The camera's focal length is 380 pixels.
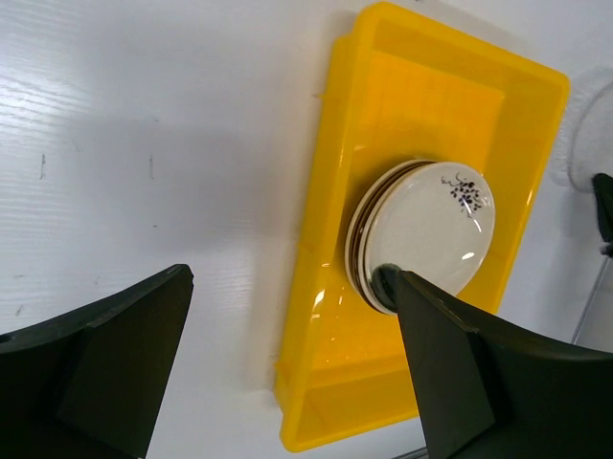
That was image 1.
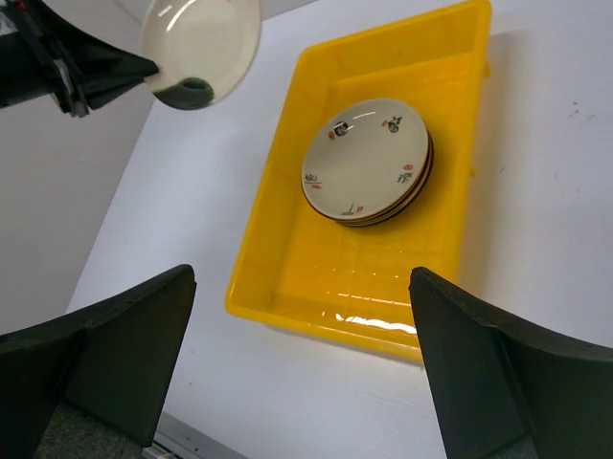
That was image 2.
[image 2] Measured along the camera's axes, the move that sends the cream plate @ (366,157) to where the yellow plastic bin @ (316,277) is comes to 2.3 inches left, 5.5 inches down and 0.3 inches forward.
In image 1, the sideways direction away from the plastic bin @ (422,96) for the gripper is left.
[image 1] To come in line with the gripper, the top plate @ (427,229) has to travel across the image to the left.
